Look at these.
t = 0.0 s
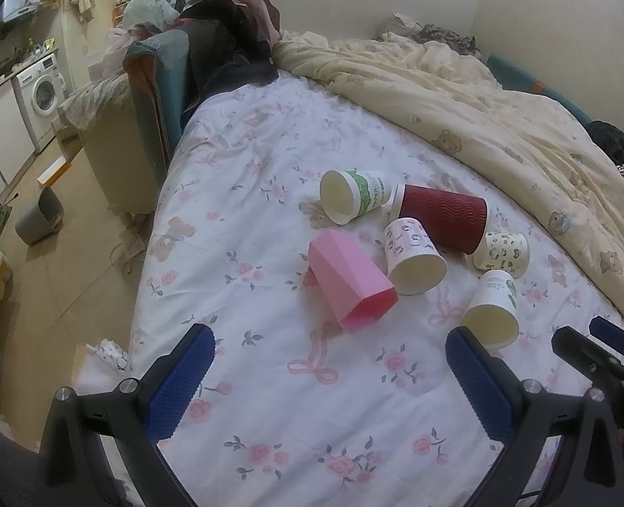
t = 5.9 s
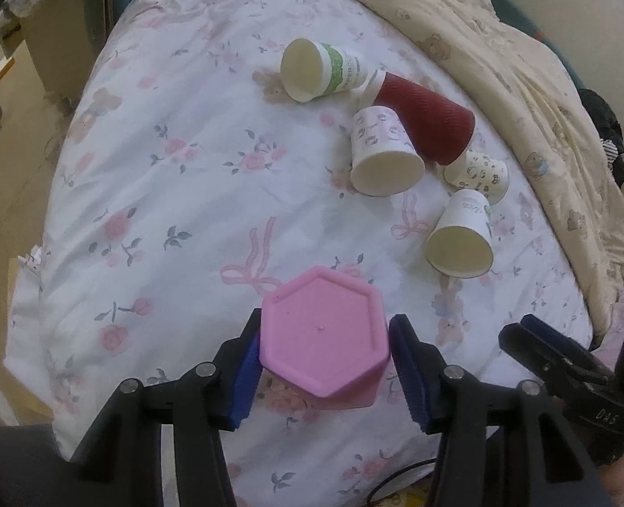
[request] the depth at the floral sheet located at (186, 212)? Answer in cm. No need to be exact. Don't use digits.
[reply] nineteen centimetres
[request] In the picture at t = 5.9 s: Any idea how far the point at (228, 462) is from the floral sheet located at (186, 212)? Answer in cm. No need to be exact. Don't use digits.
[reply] nineteen centimetres
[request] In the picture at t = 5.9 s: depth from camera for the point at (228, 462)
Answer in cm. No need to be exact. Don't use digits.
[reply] fifteen centimetres
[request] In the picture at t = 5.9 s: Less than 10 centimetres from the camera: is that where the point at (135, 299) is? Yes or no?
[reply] no
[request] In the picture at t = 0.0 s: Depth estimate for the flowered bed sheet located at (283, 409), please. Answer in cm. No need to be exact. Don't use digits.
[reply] twenty-one centimetres
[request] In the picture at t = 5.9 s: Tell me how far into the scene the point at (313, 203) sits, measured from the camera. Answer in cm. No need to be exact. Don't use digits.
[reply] twenty-four centimetres
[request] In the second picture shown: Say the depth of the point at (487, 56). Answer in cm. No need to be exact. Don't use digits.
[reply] thirty-six centimetres
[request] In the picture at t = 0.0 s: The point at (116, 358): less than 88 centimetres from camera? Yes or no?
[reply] yes
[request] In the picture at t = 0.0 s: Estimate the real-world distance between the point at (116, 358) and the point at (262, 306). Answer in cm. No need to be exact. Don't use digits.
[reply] forty-nine centimetres
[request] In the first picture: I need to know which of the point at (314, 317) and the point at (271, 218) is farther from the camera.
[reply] the point at (271, 218)
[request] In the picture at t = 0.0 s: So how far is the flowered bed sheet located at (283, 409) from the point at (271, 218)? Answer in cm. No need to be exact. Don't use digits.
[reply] twenty-three centimetres
